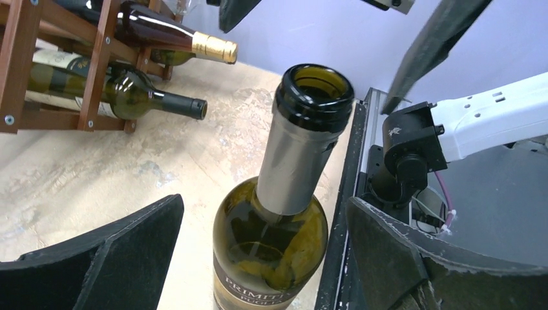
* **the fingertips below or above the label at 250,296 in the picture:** Above
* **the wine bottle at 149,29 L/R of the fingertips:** Left
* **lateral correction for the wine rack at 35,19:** Left
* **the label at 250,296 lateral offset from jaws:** Left 0.9 centimeters
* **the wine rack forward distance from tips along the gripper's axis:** 16.4 centimeters
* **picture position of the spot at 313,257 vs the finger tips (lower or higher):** Lower
